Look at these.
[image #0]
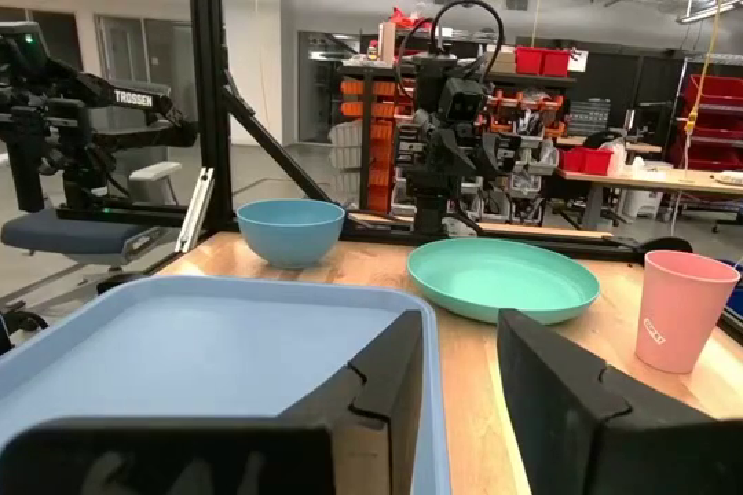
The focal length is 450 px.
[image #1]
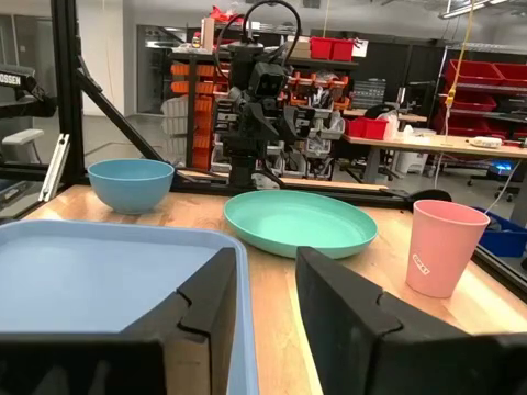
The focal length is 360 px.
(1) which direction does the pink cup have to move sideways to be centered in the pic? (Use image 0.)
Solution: left
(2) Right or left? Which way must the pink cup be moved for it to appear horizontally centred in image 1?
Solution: left
